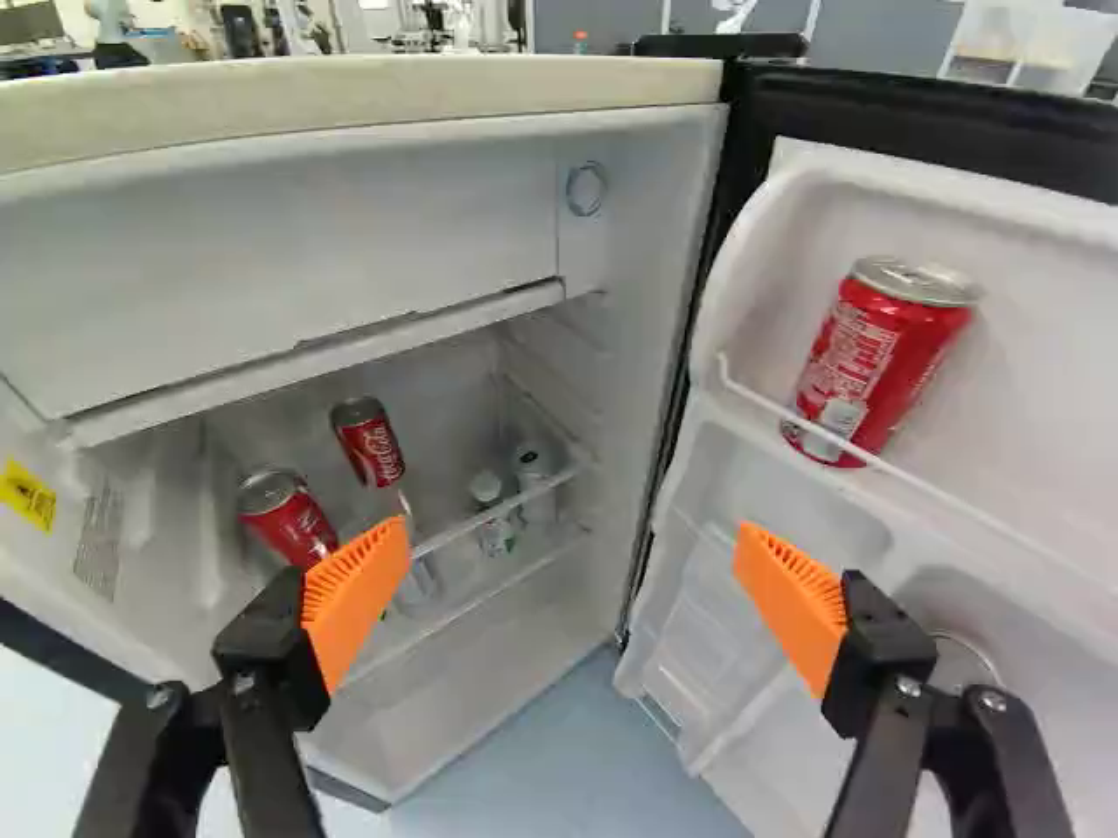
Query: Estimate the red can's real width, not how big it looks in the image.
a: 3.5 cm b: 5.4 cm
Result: b
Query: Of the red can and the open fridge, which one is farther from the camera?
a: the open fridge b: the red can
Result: a
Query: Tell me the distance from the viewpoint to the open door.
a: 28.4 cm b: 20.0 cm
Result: b
